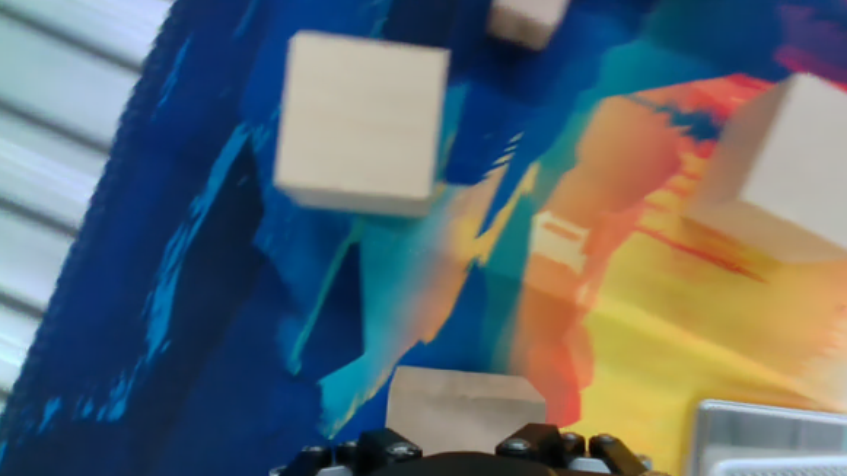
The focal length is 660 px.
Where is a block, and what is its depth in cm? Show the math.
Position in the image: (812, 155)
Edges: (767, 252), (842, 91)
Size in pixels = sqrt((842 - 767)^2 + (252 - 91)^2) = 178 px
Physical size ≈ 8.0 cm
Depth = focal length * physical size / size in pixels = 660 * 8.0 / 178 = 29.7 cm
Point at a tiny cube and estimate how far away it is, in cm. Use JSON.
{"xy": [524, 21], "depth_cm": 30.2}
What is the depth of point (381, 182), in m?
0.261
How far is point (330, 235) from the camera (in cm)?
31.8
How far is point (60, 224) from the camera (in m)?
0.310
